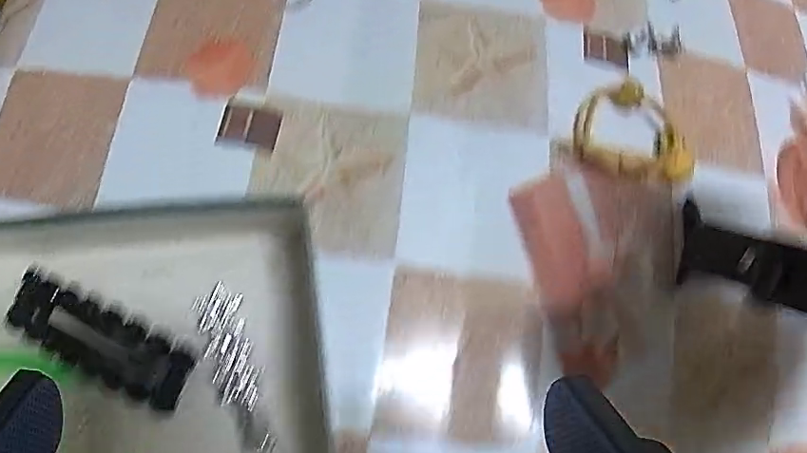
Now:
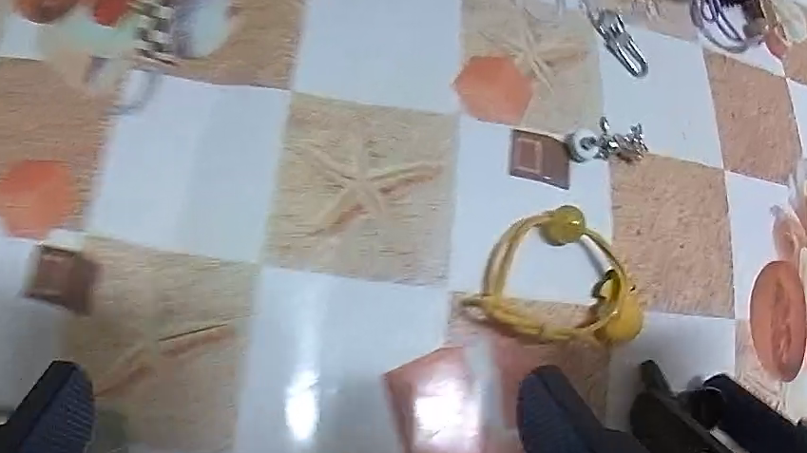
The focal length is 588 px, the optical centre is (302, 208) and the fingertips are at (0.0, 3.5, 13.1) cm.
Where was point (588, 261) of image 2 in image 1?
[649, 122]
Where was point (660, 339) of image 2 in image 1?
[708, 183]
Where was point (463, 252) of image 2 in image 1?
[556, 110]
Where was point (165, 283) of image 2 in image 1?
[335, 128]
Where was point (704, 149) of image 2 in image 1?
[729, 53]
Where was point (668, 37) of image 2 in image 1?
out of view
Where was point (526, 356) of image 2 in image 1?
[610, 188]
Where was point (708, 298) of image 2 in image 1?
[742, 158]
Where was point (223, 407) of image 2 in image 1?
[388, 216]
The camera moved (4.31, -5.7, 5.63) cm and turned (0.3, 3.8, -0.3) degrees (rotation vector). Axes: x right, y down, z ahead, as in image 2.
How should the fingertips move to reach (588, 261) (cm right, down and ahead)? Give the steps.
Match in image 1: (649, 122)
Lens distortion: too large to triangulate
Depth: about 19.3 cm
Right of the camera: about 10.3 cm
Down from the camera: about 1.9 cm
From the fingertips = (right, down, depth) - fingertips = (10.3, 1.9, 19.3) - (0.0, 3.5, 13.1) = (10.3, -1.6, 6.2) cm
Is that point where the fingertips would close? no
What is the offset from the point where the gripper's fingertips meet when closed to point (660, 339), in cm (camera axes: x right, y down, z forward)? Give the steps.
Match in image 1: (708, 183)
Lens distortion: too large to triangulate
Depth: about 18.4 cm
Right of the camera: about 13.2 cm
Down from the camera: about 4.9 cm
From the fingertips = (right, down, depth) - fingertips = (13.2, 4.9, 18.4) - (0.0, 3.5, 13.1) = (13.2, 1.4, 5.3) cm
Is that point where the fingertips would close? no
